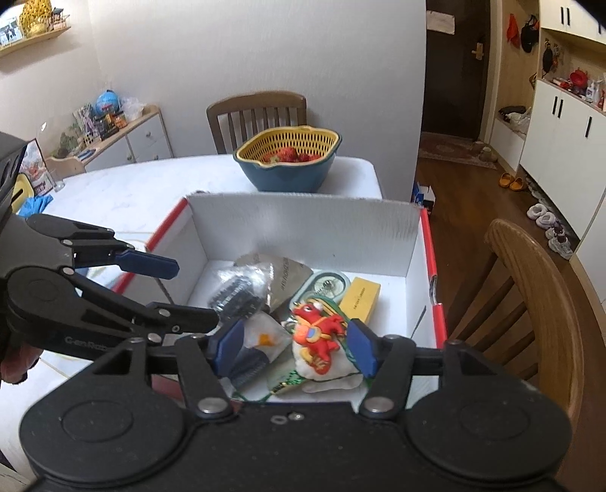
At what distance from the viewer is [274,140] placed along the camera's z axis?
1.832 ft

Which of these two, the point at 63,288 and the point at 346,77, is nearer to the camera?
the point at 63,288

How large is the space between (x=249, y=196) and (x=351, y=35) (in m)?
1.069

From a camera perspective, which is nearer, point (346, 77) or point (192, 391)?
point (192, 391)

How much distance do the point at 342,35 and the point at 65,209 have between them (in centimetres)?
120.5

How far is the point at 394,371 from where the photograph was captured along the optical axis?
0.072 meters

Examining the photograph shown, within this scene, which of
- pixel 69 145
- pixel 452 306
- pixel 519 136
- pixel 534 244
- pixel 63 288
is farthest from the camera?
pixel 519 136

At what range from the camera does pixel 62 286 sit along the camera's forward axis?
105mm

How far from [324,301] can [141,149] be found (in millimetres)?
1315

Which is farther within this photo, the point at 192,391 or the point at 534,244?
the point at 534,244

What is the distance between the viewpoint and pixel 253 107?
1.116 meters

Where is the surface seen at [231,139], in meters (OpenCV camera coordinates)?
(-0.310, -0.568, 1.241)

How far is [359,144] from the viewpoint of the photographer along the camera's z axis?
125.6cm

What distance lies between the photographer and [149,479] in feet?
0.107

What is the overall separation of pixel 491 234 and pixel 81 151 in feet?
4.934

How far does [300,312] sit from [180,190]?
46.9 cm

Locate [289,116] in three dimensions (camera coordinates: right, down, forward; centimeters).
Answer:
(-3.3, -62.9, 114.4)

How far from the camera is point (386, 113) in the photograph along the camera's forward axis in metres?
1.123

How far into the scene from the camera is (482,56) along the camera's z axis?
176.3 centimetres

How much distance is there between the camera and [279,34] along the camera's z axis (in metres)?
0.921

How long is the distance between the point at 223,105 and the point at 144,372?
1292 millimetres

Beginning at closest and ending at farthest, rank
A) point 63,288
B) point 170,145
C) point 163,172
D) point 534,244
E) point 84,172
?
1. point 63,288
2. point 534,244
3. point 163,172
4. point 84,172
5. point 170,145

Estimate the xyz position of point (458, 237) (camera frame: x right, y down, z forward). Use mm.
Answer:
(971, -127, 1490)
